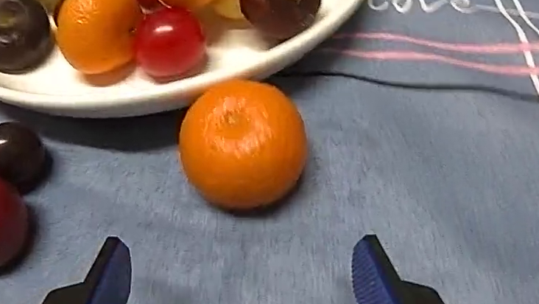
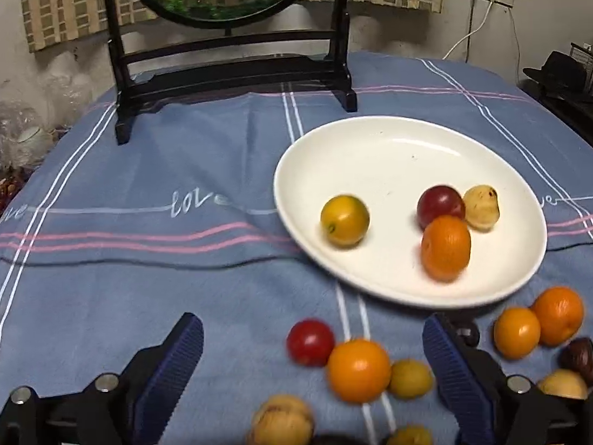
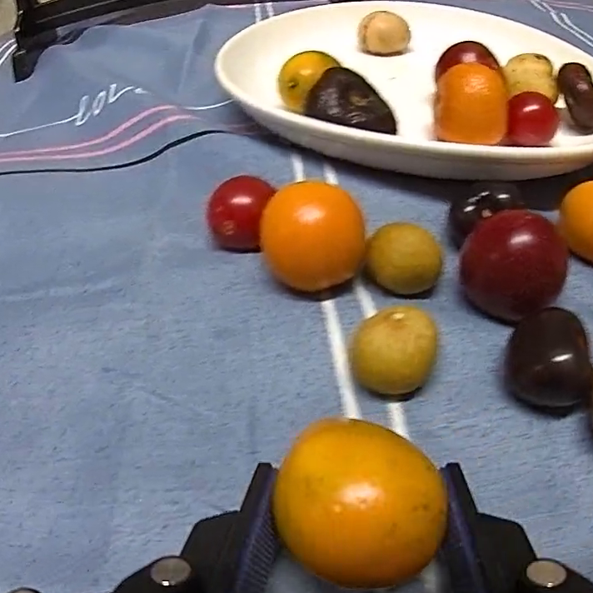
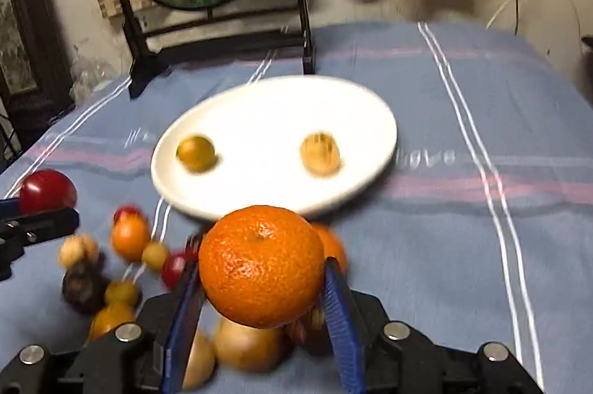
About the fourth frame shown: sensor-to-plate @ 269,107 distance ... 43.7 cm.
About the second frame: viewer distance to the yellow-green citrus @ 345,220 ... 24.4 cm.
